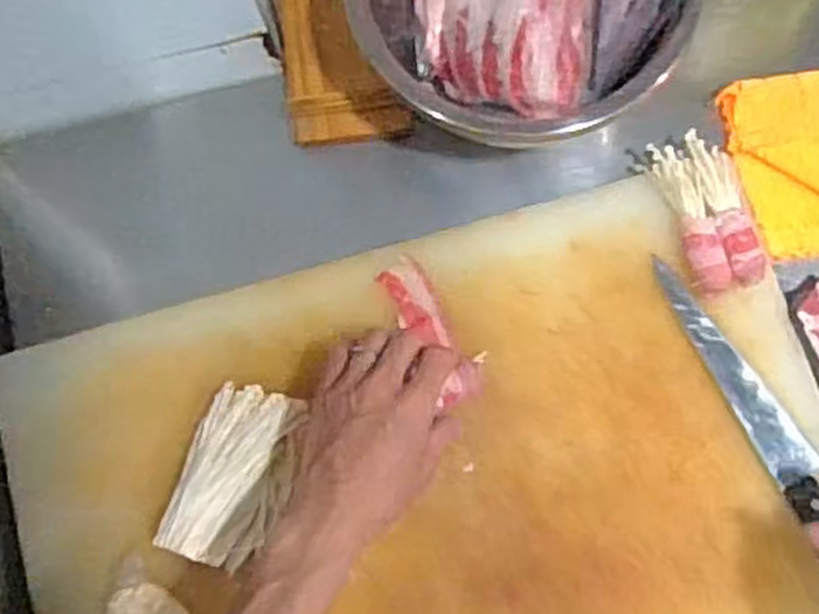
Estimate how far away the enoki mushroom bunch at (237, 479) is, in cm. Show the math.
Edges: (262, 387), (194, 564)
Actual size ≈ 13.5 cm
Apparent size = √((262 - 194)² + (564 - 387)²) = 190 px
Focal length ≈ 860 px
Distance = focal length × actual size / apparent size = 860 × 13.5 / 190 = 61.1 cm
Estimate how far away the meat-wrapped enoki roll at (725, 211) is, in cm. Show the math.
Edges: (698, 136), (740, 286)
Actual size ≈ 11.9 cm
Apparent size = √((740 - 698)² + (286 - 136)²) = 156 px
Distance = focal length × actual size / apparent size = 860 × 11.9 / 156 = 65.6 cm
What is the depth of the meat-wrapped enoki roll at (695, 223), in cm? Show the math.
Edges: (671, 143), (716, 293)
Actual size ≈ 11.7 cm
Apparent size = √((716 - 671)² + (293 - 143)²) = 157 px
Distance = focal length × actual size / apparent size = 860 × 11.7 / 157 = 64.1 cm
